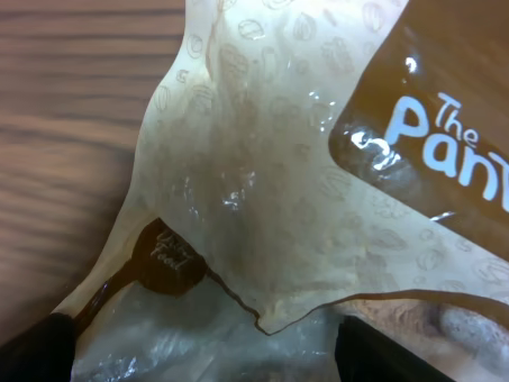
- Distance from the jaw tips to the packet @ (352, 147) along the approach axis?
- approximately 2.8 centimetres
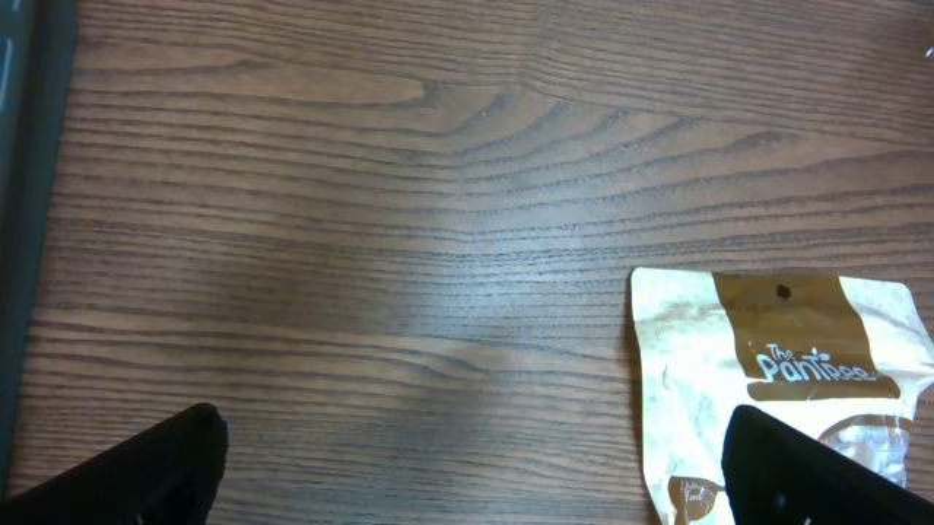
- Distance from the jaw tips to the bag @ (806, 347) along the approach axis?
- approximately 11.4 centimetres
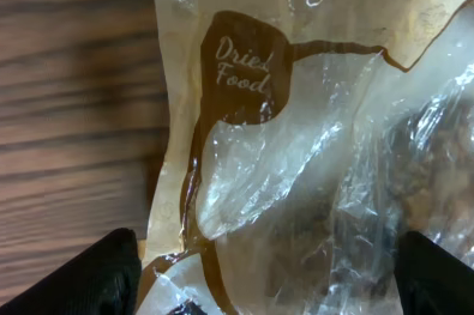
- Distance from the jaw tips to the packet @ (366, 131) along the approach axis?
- approximately 1.4 centimetres
